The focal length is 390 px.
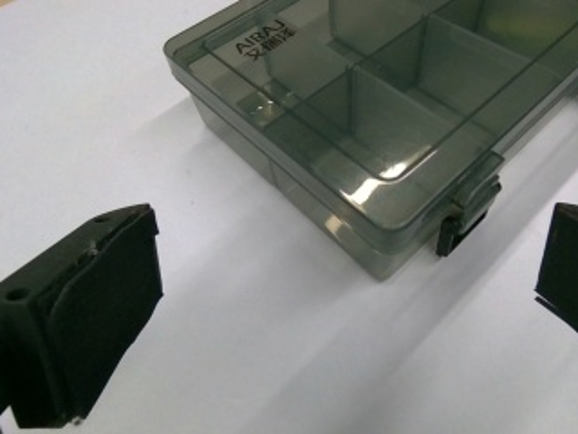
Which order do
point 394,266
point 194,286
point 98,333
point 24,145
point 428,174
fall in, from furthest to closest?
point 24,145 → point 194,286 → point 394,266 → point 428,174 → point 98,333

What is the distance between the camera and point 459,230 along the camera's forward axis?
0.435ft

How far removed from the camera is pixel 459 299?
0.478ft

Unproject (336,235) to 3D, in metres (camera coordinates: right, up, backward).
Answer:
(0.020, -0.008, -0.159)

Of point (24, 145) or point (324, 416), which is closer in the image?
point (324, 416)

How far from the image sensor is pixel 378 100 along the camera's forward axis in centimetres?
15.8

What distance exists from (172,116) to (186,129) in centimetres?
1.4

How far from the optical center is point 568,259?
0.077 m

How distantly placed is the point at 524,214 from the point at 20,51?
31.4cm

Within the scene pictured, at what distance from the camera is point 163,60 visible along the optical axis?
246 mm

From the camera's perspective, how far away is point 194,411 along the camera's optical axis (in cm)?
14.0

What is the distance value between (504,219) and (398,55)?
0.087 m

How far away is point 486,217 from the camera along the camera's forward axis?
16.1cm

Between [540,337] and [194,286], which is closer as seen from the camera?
[540,337]

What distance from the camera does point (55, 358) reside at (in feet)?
0.210

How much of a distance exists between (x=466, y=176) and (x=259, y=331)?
0.094 m

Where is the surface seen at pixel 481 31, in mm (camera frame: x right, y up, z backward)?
(106, 102, -206)
